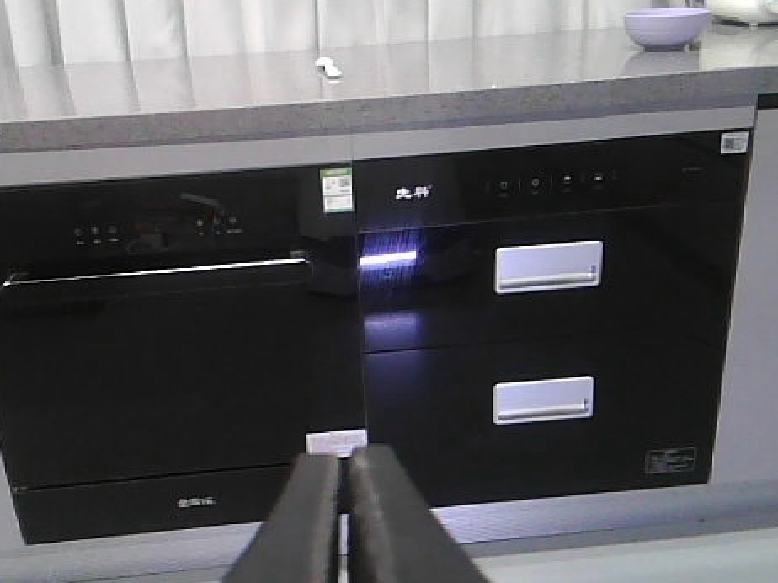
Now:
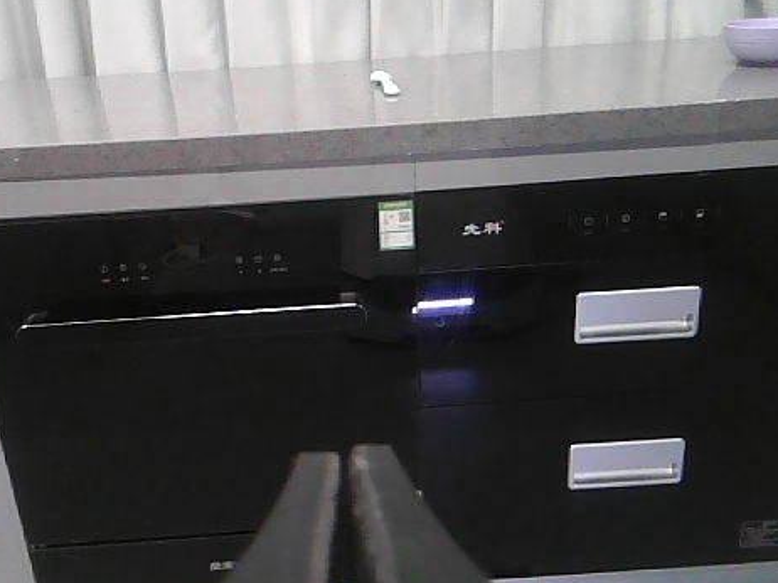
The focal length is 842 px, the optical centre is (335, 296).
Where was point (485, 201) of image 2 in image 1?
[414, 168]
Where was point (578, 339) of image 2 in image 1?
[498, 289]
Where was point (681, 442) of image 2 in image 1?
[590, 380]
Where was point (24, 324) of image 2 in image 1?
[6, 282]
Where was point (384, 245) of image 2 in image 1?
[328, 208]
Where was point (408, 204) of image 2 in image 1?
[347, 171]
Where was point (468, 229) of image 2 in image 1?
[401, 193]
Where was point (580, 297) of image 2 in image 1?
[499, 252]
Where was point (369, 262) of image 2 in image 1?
[317, 223]
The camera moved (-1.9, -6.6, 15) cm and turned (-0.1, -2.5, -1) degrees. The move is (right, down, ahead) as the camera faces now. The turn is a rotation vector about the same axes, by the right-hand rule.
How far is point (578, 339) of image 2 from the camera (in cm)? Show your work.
Match in image 1: (498, 289)
Lens distortion: small
Corrected for the turn = (498, 289) rotated by (0.1, 2.5, 1) degrees = (537, 291)
Shift in y = 291 − 339 = -48 px
Pixels from centre = 291 − 296 = -5 px
Depth = (focal length × move down − pixels from centre × move ahead) / shift = (842 × (-6.6) − (-5) × 15) / (-48) = (-5557.2 − (-75)) / (-48) = -5482.2 / (-48) = 114.2 cm
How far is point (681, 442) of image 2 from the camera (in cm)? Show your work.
Match in image 1: (590, 380)
Lens distortion: small
Corrected for the turn = (590, 380) rotated by (0.1, 2.5, 1) degrees = (629, 385)
Shift in y = 385 − 442 = -57 px
Pixels from centre = 385 − 296 = 89 px
Depth = (focal length × move down − pixels from centre × move ahead) / shift = (842 × (-6.6) − 89 × 15) / (-57) = (-5557.2 − 1335) / (-57) = -6892.2 / (-57) = 120.9 cm
